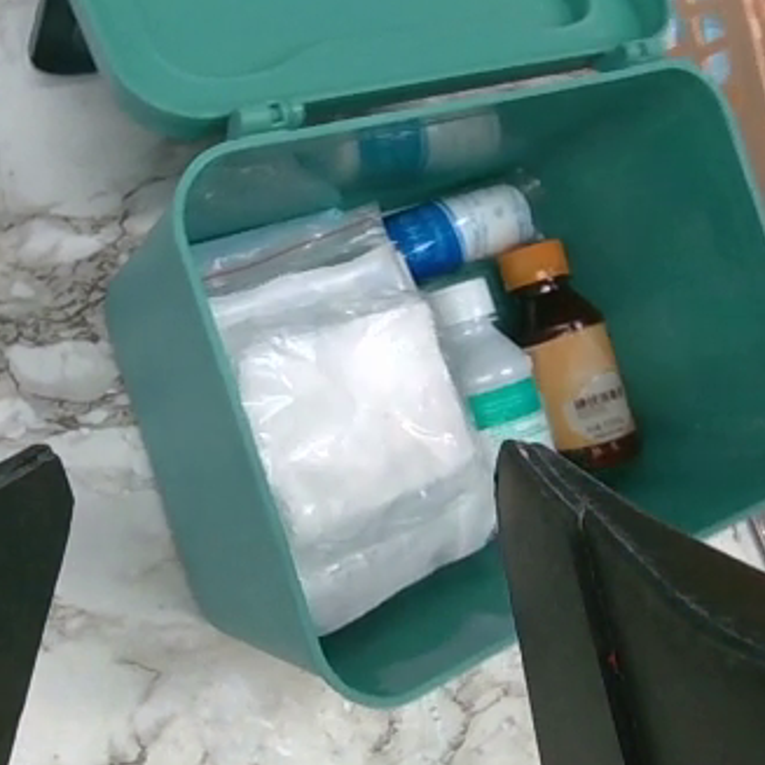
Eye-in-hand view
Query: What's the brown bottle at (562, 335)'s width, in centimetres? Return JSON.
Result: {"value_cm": 3.4}
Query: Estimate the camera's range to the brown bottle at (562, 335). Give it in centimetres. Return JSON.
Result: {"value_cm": 38.4}
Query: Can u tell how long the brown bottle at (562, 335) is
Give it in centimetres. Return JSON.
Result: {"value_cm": 9.9}
